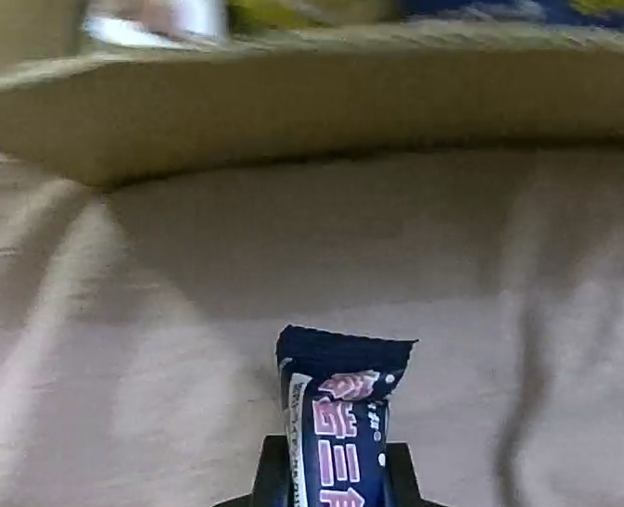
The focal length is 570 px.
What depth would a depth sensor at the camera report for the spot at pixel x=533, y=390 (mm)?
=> 134 mm
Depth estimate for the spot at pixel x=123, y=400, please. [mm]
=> 137 mm
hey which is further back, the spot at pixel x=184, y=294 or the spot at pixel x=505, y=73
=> the spot at pixel x=184, y=294
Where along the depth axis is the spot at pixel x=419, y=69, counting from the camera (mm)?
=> 88 mm
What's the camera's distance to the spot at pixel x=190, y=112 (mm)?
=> 103 mm
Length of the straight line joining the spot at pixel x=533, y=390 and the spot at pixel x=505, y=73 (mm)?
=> 82 mm
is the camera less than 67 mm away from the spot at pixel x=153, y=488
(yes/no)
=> no
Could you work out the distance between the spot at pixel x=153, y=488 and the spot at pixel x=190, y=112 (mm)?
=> 89 mm
